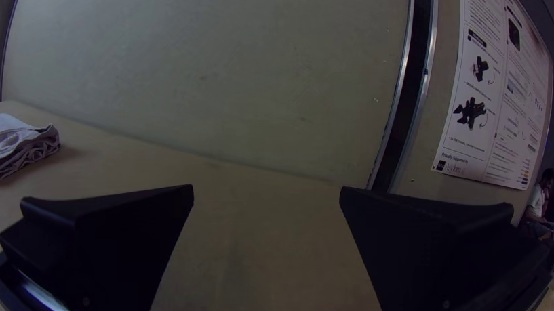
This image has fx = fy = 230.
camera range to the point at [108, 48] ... 0.458 meters.
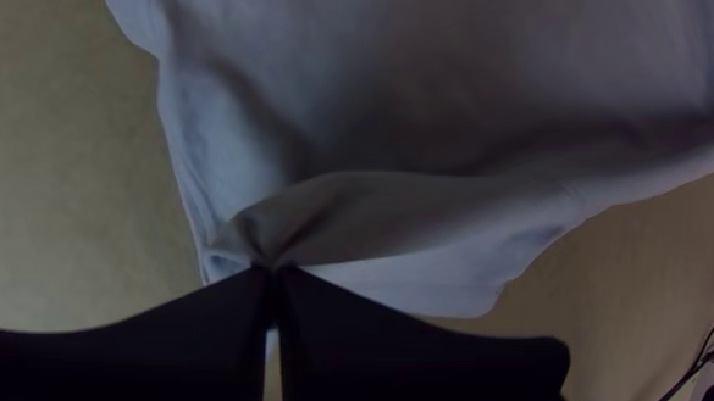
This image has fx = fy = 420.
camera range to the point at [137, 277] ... 0.177 meters.
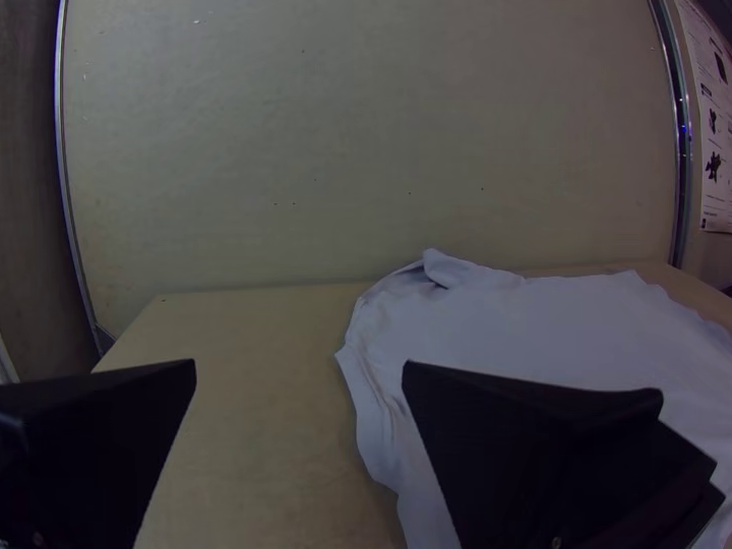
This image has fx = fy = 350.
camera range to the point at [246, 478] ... 0.199 meters.
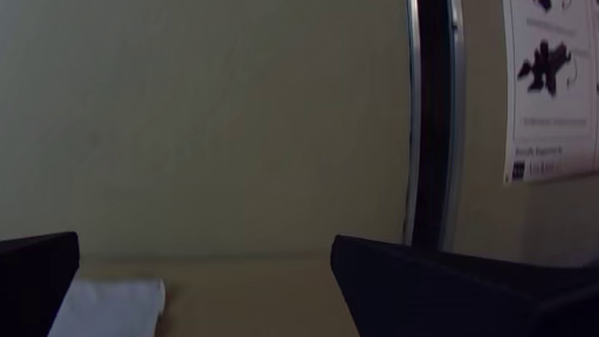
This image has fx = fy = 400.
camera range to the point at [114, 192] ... 0.531 meters.
